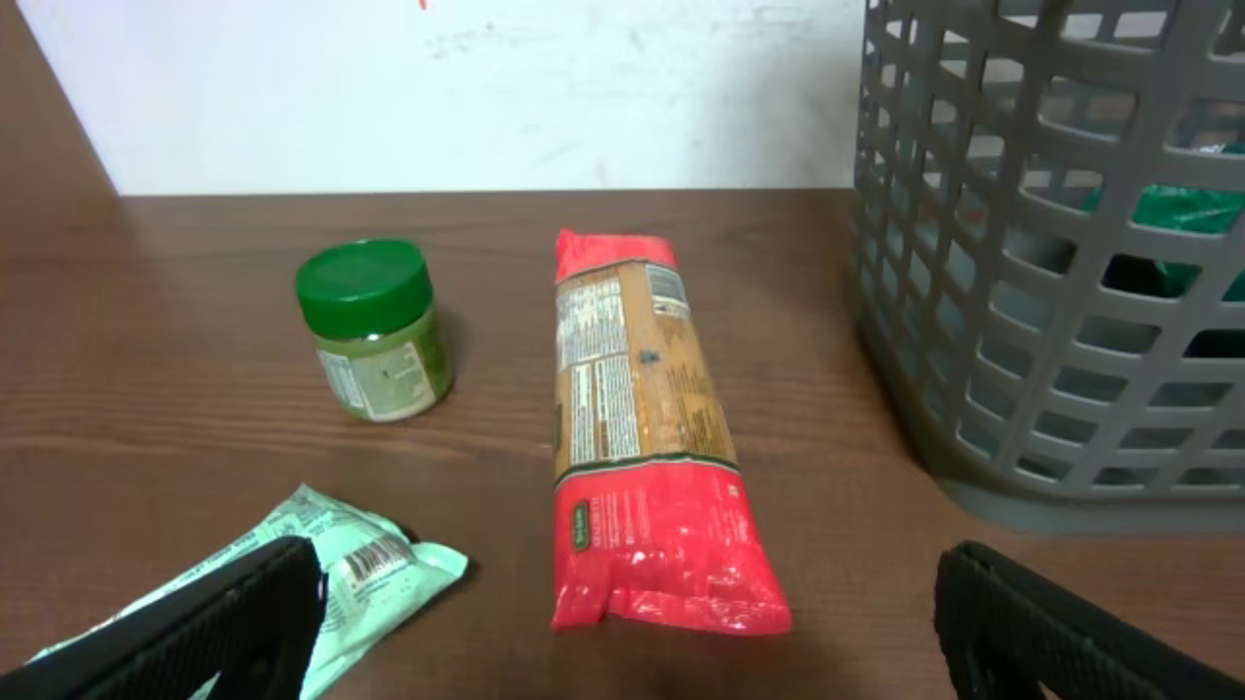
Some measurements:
Query: Using clock directions with 12 straight ahead, is the green-lidded jar nearer 3 o'clock or 9 o'clock for someone in front of the camera facing it?
Result: 3 o'clock
Query: After a quarter turn to the right, which edge would the green-lidded jar be closer to, the top or bottom?
Result: top
Query: To push the pale green pouch off the nearer of the photo's left and right edges, which side of it do I poke, left or right?
Result: right
Query: If an object at the centre and the pale green pouch were listed from left to right, would the pale green pouch be listed after or before the centre object?
Result: before
